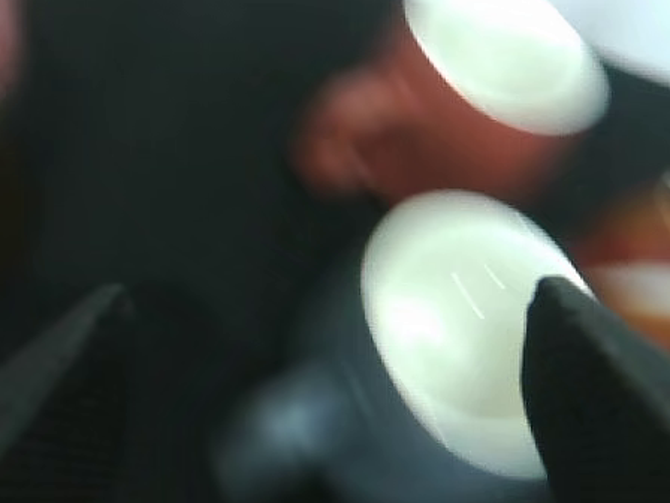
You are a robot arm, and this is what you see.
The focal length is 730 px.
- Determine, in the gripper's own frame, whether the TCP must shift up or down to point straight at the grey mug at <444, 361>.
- Down.
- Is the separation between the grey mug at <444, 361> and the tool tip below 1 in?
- No.
